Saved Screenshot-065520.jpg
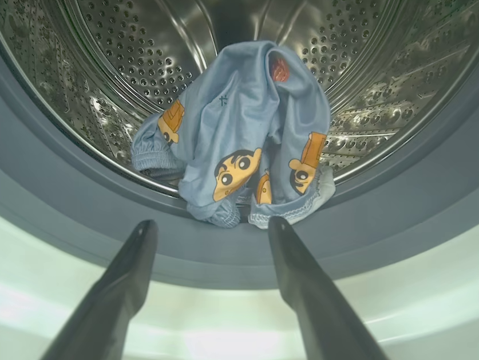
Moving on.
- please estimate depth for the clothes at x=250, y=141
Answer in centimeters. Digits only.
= 17.3
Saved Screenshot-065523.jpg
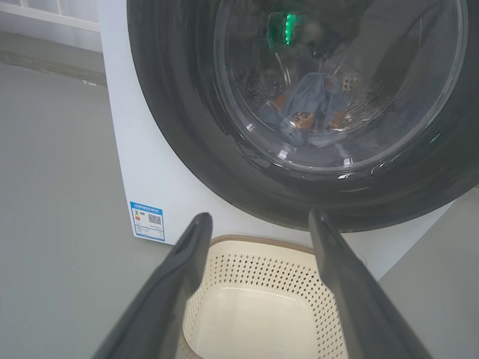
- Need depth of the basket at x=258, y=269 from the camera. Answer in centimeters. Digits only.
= 49.2
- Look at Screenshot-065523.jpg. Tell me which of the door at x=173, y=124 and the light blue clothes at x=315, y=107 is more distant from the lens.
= light blue clothes
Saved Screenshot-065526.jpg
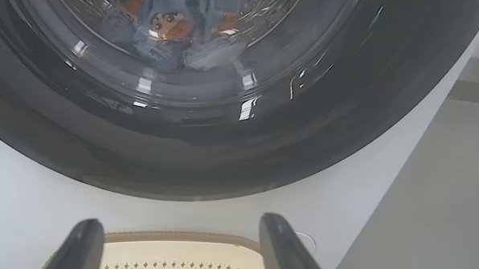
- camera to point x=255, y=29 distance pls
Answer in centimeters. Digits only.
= 40.4
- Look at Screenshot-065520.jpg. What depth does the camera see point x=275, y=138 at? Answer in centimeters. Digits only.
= 17.9
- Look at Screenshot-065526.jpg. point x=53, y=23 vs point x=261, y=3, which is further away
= point x=261, y=3
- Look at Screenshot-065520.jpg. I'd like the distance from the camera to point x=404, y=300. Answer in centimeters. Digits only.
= 19.9
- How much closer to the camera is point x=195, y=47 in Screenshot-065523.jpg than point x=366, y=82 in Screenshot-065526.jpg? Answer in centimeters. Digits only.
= 5.8
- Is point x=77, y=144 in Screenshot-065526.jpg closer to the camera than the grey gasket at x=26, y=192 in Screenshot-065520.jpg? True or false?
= False
